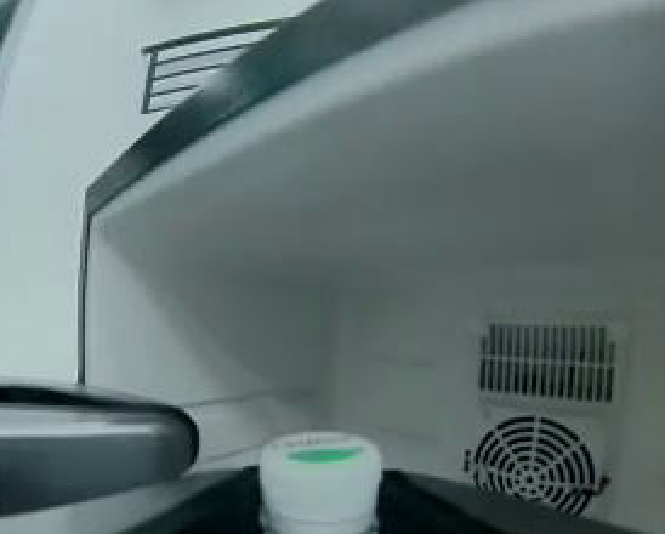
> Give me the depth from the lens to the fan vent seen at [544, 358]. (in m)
0.214
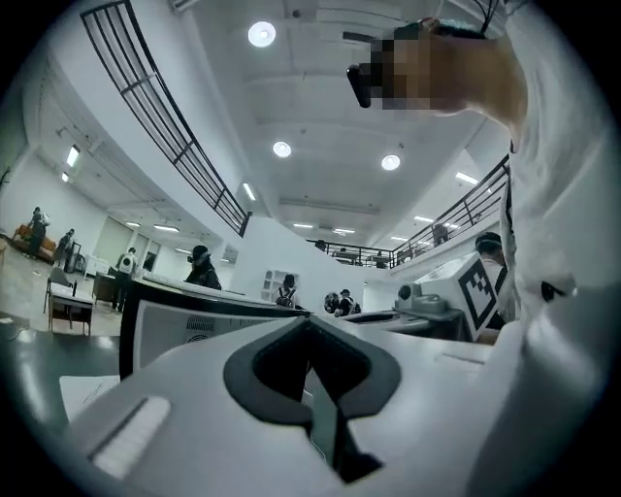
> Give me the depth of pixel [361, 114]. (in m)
3.223
